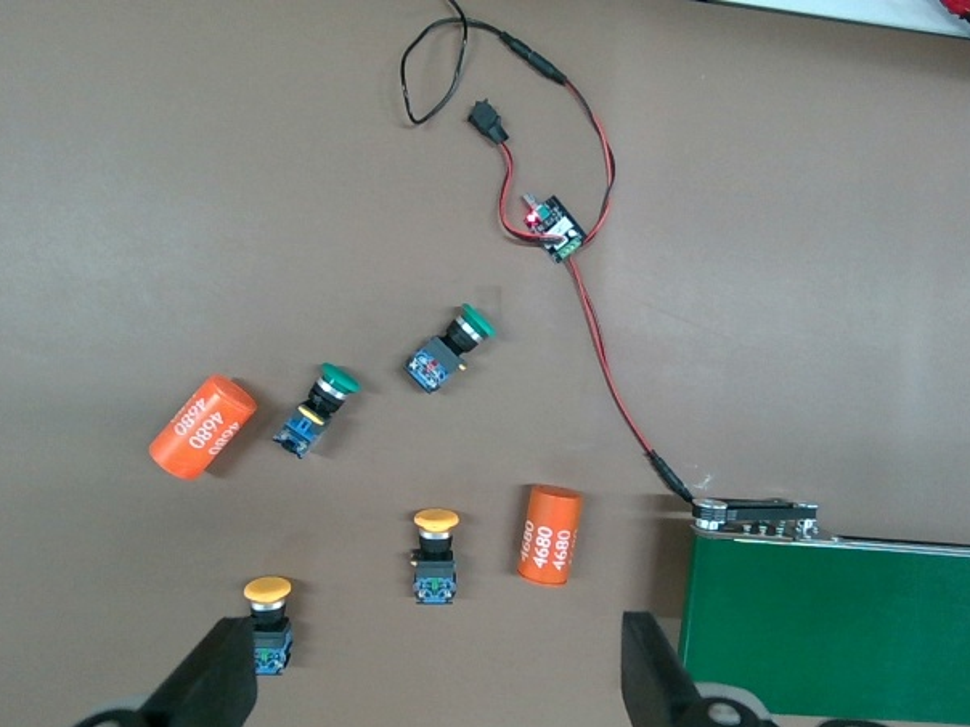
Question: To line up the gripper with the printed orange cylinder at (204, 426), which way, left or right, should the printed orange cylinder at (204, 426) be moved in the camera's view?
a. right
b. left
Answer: a. right

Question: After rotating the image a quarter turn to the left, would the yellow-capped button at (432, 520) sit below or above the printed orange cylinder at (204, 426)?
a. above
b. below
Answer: a. above

